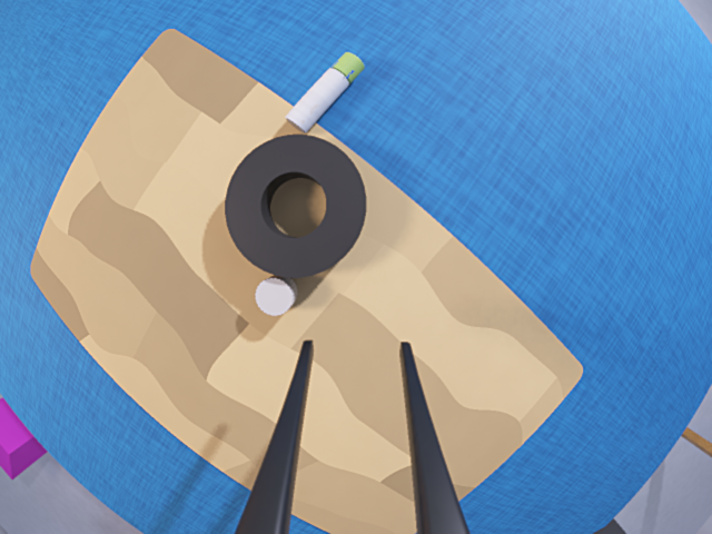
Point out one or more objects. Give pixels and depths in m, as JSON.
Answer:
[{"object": "battery", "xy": [325, 91], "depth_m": 0.150}, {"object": "cap", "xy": [276, 295], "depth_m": 0.159}]

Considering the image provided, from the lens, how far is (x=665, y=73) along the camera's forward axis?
15.8 cm

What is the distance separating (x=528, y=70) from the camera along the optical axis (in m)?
0.162

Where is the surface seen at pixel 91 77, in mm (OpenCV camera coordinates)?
(-199, -143, 159)

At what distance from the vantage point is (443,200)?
0.172 meters

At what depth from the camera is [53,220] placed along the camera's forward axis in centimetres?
16.9

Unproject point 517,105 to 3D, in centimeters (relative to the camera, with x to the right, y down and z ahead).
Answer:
(9.9, -9.9, 16.5)

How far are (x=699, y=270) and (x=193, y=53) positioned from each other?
43.7 cm

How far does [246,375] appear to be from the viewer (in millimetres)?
180

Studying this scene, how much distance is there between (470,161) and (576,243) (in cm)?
8.8

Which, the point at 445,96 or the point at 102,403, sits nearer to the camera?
the point at 445,96

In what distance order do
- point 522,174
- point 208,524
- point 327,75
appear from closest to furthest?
point 327,75 → point 522,174 → point 208,524

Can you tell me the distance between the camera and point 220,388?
0.181 meters

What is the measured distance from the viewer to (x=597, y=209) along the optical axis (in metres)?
0.172

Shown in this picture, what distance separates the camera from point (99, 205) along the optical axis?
0.168 meters

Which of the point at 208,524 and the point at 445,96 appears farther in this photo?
the point at 208,524

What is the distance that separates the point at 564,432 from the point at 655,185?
7.96 inches

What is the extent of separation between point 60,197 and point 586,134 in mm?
373
